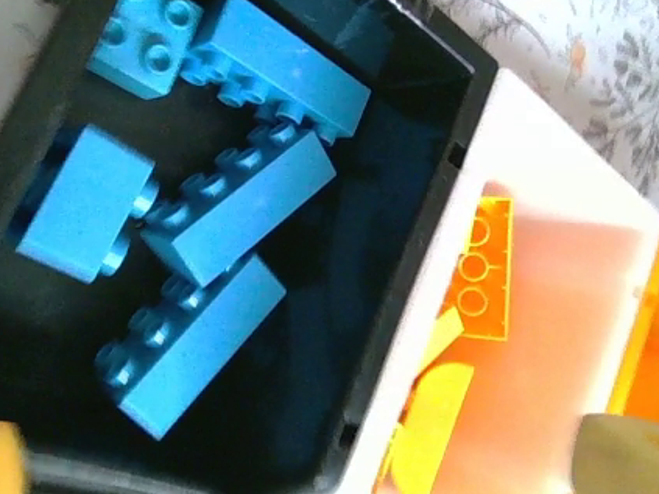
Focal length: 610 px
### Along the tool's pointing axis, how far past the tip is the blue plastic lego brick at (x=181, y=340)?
about 86mm

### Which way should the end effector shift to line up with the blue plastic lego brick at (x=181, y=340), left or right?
left

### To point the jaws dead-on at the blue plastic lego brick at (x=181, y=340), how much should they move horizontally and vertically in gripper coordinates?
34mm to the left and 45mm down

